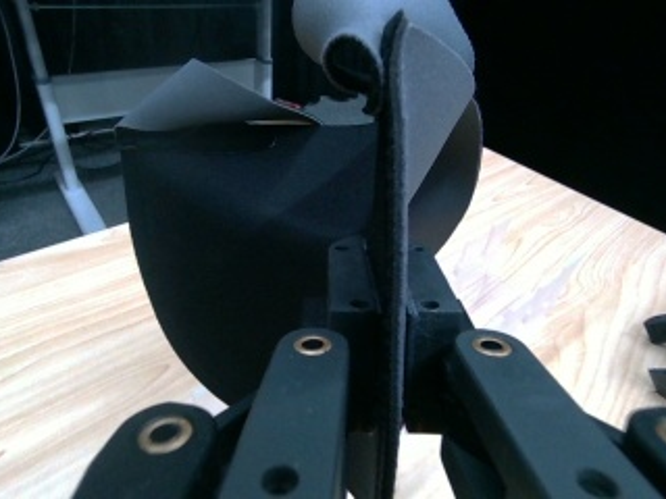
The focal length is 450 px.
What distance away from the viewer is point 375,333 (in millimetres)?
80

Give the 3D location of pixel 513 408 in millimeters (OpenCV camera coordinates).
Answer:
(24, 21, 60)

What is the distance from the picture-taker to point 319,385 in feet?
0.209

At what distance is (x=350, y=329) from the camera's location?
0.080 metres

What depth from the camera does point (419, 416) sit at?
8.3 centimetres

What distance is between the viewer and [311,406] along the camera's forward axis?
0.195 ft

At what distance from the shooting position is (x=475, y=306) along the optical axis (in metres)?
0.485

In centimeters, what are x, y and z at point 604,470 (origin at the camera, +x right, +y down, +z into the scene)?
(3.0, 2.4, 5.0)

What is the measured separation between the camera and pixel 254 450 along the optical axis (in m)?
0.053

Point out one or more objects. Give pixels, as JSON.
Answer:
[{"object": "sheet", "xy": [254, 250]}]

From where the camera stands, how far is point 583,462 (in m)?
0.051
